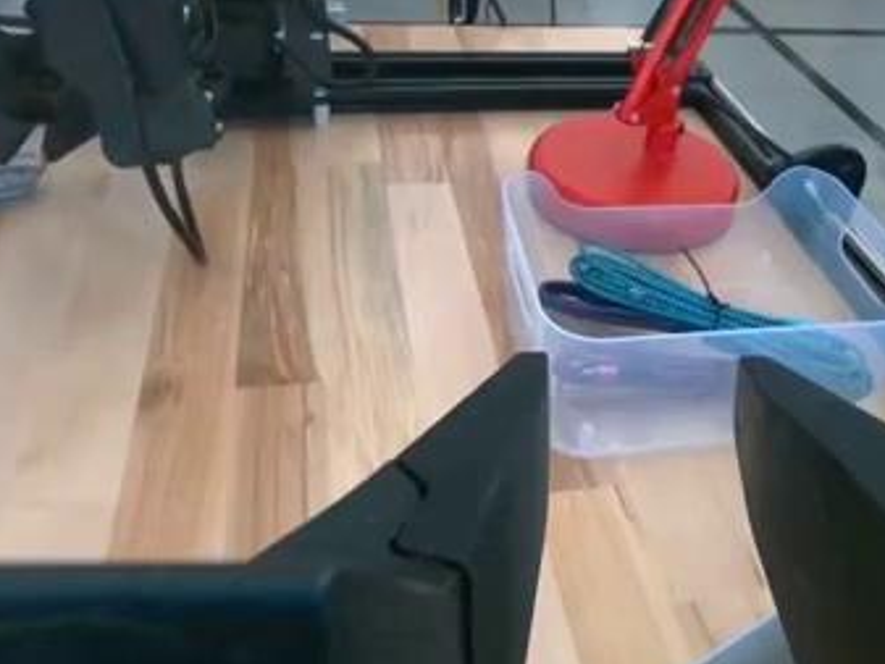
The side-to-side move that centers the gripper on the pale grey plastic bin at pixel (x=804, y=263) is 5.2 inches right.
Depth-wise, along the approach, the pale grey plastic bin at pixel (x=804, y=263) lies in front of the fingers by 14.7 inches.
